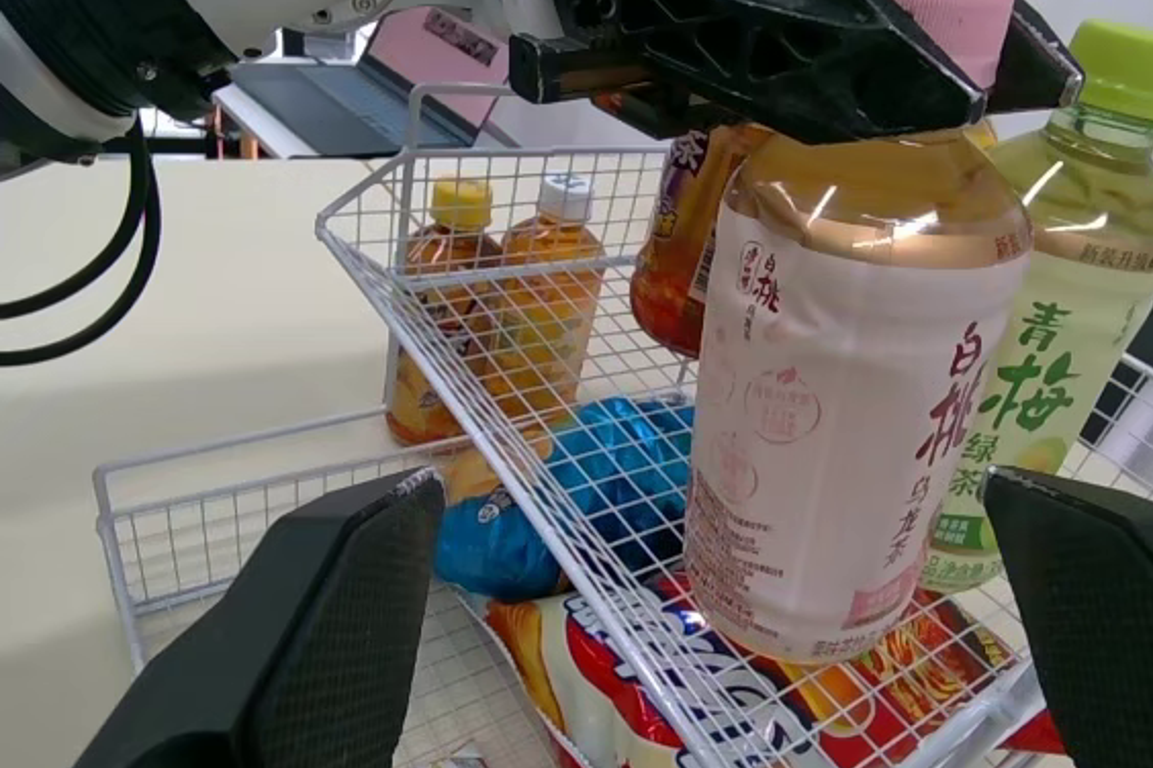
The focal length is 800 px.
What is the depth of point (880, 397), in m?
0.16
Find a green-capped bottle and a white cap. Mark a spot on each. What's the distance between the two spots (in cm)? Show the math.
Green-capped bottle: at (1111, 221), depth ≈ 18.9 cm
White cap: at (565, 195), depth ≈ 40.4 cm
Gap across the image ≈ 16.9 cm
Depth gap = 40.4 − 18.9 = 21.5 cm
Distance = √(gap across the image² + depth gap²) = √(16.9² + 21.5²) = 27.3 cm
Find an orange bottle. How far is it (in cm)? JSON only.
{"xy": [456, 242], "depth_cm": 38.7}
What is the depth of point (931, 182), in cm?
14.8
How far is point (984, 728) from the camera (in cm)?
16.5
